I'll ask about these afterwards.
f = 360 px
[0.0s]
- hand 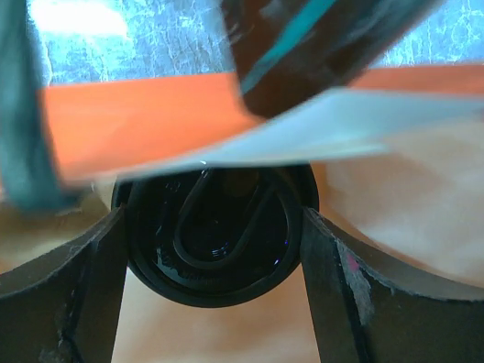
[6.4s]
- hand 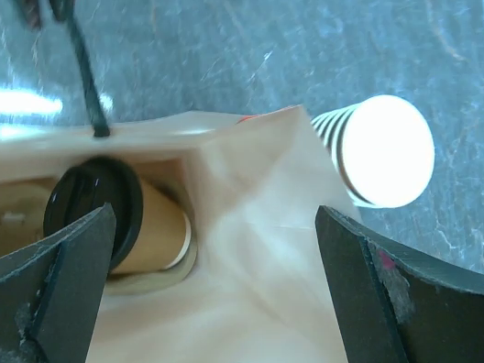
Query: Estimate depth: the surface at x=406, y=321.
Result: ~0.084 m
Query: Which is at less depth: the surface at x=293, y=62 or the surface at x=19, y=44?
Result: The surface at x=19, y=44
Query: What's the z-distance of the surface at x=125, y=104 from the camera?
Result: ~0.364 m
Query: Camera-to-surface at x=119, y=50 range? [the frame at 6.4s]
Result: ~0.364 m
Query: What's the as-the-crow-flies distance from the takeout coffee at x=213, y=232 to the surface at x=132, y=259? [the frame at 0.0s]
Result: ~0.036 m
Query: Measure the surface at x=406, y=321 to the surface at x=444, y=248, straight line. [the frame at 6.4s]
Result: ~0.504 m
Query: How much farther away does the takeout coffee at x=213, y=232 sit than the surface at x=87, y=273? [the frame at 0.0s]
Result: ~0.058 m
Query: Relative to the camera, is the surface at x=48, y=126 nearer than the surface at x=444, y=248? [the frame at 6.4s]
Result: Yes
